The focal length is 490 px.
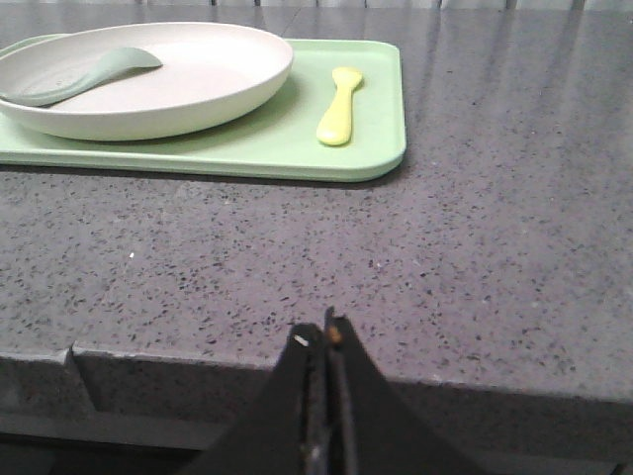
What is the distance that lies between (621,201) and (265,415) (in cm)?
25.7

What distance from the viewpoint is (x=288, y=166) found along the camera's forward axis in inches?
10.76

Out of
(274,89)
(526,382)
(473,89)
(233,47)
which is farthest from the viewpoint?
(233,47)

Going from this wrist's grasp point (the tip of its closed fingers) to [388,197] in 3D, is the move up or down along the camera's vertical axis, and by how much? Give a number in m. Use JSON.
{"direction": "up", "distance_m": 0.048}

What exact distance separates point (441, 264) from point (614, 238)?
0.088 metres

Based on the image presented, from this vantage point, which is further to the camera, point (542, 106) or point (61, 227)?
point (542, 106)

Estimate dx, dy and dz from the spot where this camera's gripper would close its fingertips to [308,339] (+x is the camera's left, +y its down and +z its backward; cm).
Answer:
(0.4, -0.8, 1.5)

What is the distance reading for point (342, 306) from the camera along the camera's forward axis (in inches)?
7.86

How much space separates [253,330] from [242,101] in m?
0.177

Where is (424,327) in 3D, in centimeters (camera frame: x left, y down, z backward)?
(-4.3, 3.9, -19.0)

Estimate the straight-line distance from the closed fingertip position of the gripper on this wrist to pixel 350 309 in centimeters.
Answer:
8.3

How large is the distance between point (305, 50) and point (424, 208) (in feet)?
0.967

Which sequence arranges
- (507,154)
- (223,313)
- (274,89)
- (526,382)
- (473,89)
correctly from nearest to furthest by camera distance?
(526,382)
(223,313)
(507,154)
(274,89)
(473,89)

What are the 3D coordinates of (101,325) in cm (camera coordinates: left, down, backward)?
(8.3, 3.9, -19.3)

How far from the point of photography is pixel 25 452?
0.690 feet

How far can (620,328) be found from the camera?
189mm

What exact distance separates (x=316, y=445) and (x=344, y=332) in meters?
0.026

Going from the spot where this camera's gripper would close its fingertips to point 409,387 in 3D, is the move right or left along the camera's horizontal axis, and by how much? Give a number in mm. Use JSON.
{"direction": "right", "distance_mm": 31}

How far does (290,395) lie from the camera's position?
3.19 inches

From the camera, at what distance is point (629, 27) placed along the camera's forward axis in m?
0.572

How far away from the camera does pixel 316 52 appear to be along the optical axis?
48.9 cm

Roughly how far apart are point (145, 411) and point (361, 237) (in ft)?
0.394

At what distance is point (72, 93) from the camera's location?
0.378 m

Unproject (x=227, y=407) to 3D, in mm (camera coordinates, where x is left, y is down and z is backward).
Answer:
(32, 69, -186)

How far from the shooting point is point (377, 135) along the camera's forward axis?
0.330m

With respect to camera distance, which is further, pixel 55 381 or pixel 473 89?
pixel 473 89

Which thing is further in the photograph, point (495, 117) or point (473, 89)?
point (473, 89)
